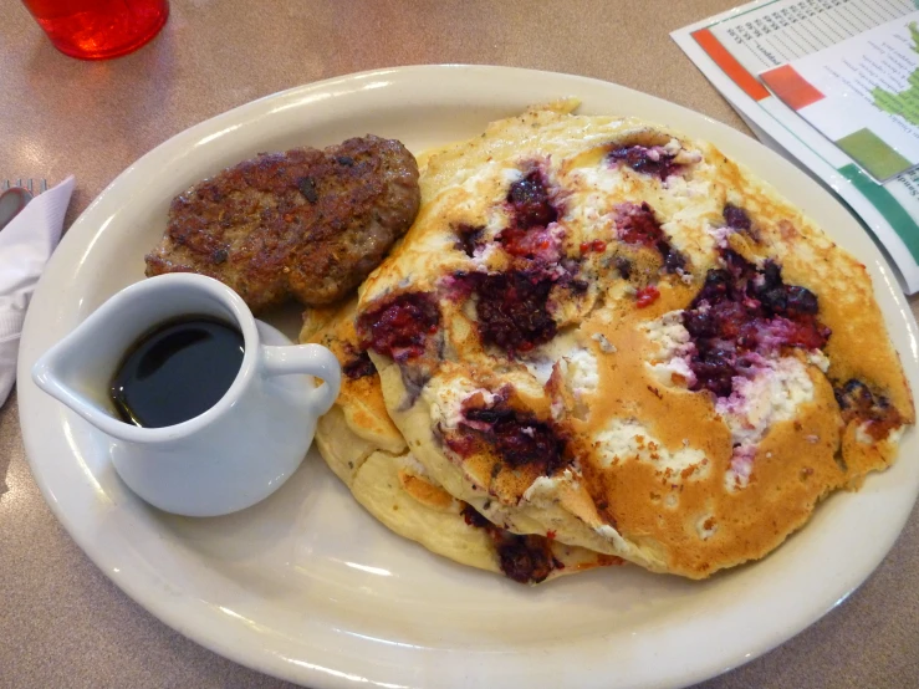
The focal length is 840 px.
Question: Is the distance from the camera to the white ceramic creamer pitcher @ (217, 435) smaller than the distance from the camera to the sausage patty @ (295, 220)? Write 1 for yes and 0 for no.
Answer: 1

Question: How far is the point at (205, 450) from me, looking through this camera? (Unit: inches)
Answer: 9.5 in.

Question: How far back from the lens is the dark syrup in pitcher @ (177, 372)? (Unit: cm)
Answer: Around 25.6 cm.

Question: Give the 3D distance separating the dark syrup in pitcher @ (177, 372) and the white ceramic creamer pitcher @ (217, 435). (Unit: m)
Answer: Looks like 0.031 m.

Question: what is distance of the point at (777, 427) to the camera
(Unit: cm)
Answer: About 25.9 cm from the camera.

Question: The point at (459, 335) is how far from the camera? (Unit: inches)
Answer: That's 10.6 in.

